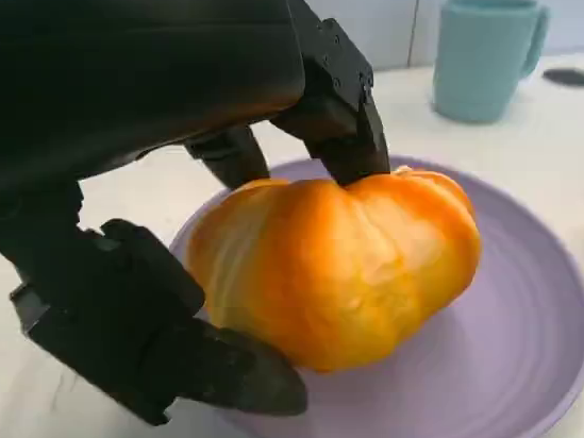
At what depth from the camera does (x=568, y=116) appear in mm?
352

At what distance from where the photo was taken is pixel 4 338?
215mm

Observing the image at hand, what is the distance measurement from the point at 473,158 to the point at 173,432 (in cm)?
26.4

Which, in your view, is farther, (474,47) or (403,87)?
(403,87)

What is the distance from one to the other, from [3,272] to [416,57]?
0.423 metres

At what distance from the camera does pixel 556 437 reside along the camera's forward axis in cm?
15.5

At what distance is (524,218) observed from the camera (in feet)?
0.708

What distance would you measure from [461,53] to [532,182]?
111 millimetres

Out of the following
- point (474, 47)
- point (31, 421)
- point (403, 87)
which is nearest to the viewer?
point (31, 421)

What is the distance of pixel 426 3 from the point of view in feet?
1.317

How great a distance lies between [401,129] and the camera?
353mm

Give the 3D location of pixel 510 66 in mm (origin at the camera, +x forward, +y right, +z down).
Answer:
(300, 162, -114)

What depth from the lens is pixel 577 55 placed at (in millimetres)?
459

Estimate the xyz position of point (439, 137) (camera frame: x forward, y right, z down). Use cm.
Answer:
(33.6, 12.1, -6.7)

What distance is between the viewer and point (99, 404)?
0.186 metres

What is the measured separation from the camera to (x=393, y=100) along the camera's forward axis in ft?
1.319

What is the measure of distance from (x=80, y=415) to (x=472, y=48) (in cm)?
32.5

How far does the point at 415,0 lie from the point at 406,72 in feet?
0.255

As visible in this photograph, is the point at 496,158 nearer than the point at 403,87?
Yes

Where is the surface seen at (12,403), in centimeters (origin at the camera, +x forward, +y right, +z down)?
(18.8, -12.1, 8.0)

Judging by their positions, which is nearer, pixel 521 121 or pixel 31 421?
pixel 31 421

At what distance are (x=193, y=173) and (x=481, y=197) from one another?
210 mm

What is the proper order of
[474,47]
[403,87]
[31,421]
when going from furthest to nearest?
[403,87] → [474,47] → [31,421]
